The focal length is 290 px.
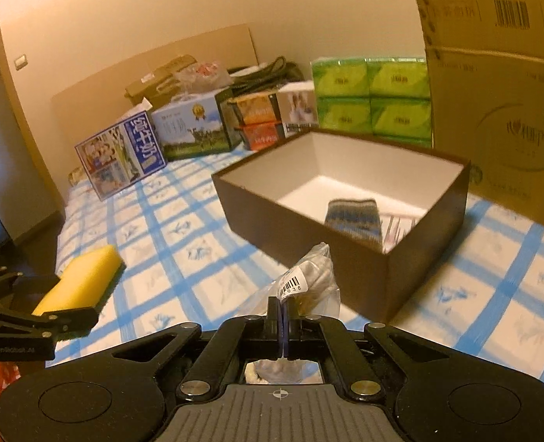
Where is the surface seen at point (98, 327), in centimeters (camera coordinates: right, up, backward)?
(-29.1, -17.4, -40.2)

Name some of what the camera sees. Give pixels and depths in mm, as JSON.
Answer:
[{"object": "open brown box", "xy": [358, 269], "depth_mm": 281}, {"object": "folded striped sock", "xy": [354, 218], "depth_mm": 445}]

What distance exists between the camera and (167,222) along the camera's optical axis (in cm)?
63.2

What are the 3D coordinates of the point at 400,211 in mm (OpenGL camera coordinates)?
(221, 18, -471)

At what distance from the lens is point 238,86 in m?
1.329

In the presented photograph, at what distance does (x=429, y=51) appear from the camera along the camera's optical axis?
392mm

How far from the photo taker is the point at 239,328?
0.089 metres

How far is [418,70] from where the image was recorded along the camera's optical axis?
447mm

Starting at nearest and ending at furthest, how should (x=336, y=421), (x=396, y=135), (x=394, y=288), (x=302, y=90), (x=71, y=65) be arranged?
(x=336, y=421) < (x=394, y=288) < (x=396, y=135) < (x=302, y=90) < (x=71, y=65)

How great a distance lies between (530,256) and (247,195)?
43.5 cm

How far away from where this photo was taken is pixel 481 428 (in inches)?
1.32

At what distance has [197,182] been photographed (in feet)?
2.573

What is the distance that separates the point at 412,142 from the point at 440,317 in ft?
1.230

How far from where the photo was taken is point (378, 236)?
41.5 centimetres

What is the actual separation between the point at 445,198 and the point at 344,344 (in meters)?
0.293

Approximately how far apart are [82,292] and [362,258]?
0.259 m

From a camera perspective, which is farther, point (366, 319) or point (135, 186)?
point (135, 186)

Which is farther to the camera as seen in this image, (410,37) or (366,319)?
(410,37)
